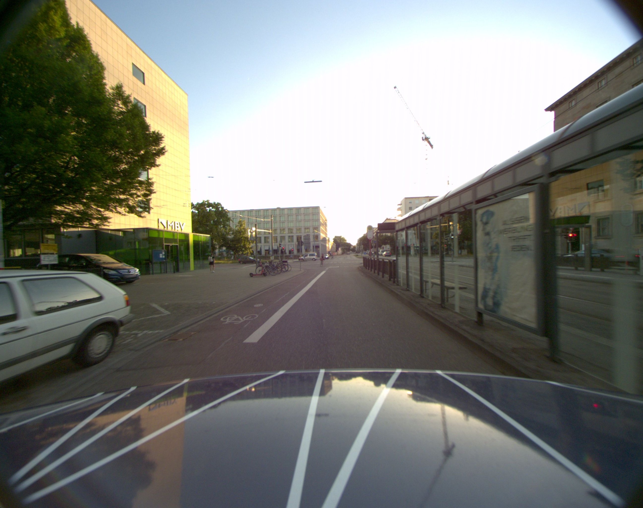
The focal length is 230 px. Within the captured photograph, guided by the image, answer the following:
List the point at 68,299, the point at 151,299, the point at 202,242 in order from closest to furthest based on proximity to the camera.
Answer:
the point at 68,299 < the point at 151,299 < the point at 202,242

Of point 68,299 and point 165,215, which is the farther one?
point 165,215

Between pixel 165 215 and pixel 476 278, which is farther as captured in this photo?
pixel 165 215

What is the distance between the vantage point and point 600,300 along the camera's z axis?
7.20 m

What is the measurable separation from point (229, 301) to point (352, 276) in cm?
915

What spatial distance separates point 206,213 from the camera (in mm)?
60732

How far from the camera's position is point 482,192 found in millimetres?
3783

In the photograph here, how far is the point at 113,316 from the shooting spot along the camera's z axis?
3.68 meters

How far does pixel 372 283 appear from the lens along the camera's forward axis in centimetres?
1198

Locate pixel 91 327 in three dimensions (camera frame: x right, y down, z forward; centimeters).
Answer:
(-335, 103, 327)

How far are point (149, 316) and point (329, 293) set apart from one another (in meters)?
5.91

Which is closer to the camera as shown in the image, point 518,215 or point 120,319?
point 518,215

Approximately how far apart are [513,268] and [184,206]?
3296 centimetres

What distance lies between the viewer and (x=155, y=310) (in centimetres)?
707

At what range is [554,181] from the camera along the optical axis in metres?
2.56

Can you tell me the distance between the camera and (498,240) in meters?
3.42

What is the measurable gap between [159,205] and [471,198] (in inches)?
1154

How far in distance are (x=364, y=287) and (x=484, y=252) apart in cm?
729

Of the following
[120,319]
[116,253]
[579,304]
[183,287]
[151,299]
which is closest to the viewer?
[120,319]

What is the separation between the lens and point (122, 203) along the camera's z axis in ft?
35.7

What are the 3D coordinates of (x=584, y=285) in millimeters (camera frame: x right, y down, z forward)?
(11404, 1279, 9853)

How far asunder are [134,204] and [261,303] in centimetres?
1025

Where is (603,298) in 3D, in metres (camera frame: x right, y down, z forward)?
(9.18, 1.37, 7.38)
